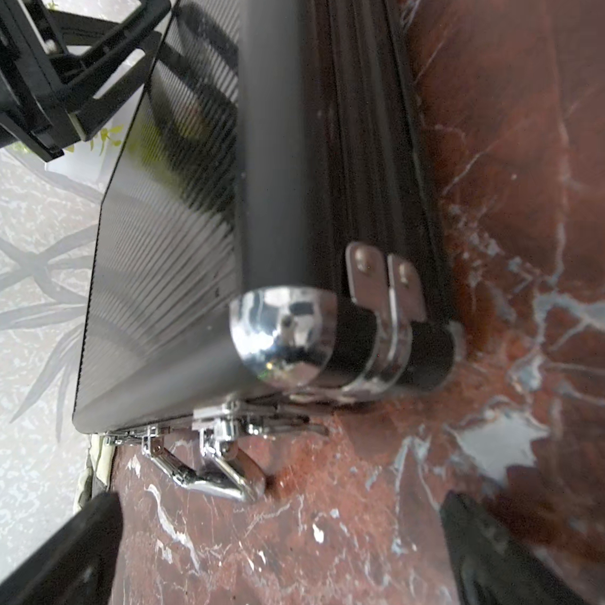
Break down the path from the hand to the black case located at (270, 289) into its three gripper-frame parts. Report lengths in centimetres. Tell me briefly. 0.2 cm left, 5.9 cm up and 0.0 cm back, gripper frame.
